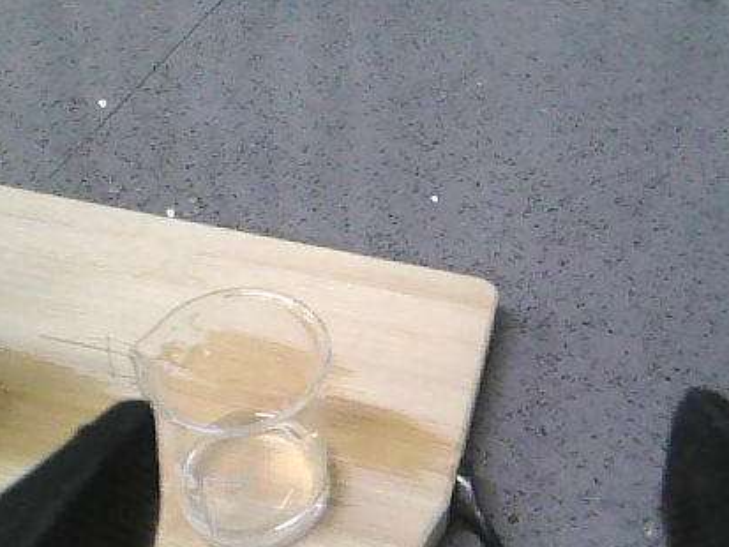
Along the camera's viewing axis, the spot at pixel x=348, y=106 is 45.8cm out.
Looking through the camera, the spot at pixel x=408, y=519 is about 26.0cm away.
The picture puts the spot at pixel x=32, y=173 at a depth of 41.4cm.
The distance separating the spot at pixel x=115, y=57 and the spot at pixel x=691, y=406 is roughly 44.9cm.
The spot at pixel x=60, y=205 lies at roughly 36.7cm from the camera.
From the camera's viewpoint, the closer of the spot at pixel x=691, y=406 and the spot at pixel x=115, y=57 is the spot at pixel x=691, y=406.
